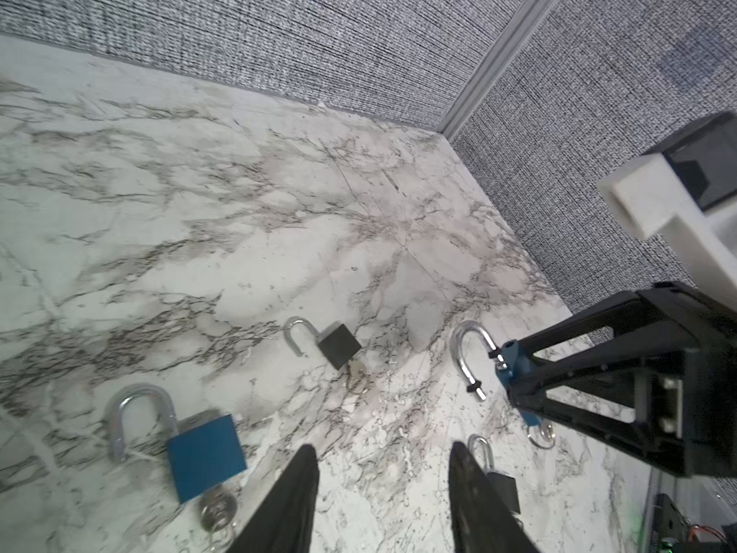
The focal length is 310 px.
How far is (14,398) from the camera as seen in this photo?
0.175 meters

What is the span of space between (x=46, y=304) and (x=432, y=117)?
0.743m

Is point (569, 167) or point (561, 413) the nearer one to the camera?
point (561, 413)

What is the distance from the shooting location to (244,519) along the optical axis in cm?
19.3

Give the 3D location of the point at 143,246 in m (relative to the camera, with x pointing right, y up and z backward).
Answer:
(-0.177, 0.022, -0.252)

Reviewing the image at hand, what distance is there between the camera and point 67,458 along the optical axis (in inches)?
6.77

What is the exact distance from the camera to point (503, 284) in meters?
0.511

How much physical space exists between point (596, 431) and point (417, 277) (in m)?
0.266

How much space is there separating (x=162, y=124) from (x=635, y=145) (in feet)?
2.378

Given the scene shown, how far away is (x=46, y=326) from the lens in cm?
19.8

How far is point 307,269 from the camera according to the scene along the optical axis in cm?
32.1

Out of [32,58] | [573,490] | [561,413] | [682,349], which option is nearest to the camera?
[682,349]

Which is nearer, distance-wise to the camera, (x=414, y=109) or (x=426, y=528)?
(x=426, y=528)

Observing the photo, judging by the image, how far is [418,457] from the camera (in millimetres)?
271

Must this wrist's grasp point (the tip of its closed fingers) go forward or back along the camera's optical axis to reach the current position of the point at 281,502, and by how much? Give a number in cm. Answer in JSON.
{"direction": "back", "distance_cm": 2.5}

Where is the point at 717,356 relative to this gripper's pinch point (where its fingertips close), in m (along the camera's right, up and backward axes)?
(0.144, 0.022, -0.030)

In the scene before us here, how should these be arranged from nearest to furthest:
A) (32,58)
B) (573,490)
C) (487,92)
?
1. (32,58)
2. (573,490)
3. (487,92)

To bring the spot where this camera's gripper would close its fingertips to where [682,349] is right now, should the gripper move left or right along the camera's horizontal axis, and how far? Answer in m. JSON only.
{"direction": "right", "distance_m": 0.131}

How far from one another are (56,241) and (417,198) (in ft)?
1.404

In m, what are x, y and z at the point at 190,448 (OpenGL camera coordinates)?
(-0.107, -0.097, -0.189)

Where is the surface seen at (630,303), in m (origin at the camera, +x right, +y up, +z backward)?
(0.152, -0.015, -0.172)

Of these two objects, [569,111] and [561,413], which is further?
[569,111]

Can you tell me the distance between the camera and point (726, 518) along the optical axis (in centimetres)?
47.6

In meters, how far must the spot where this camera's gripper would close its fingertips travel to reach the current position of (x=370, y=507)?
0.177

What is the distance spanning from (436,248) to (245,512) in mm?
373

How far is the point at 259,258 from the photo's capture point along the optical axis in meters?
0.300

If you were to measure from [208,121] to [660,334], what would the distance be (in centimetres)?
43.3
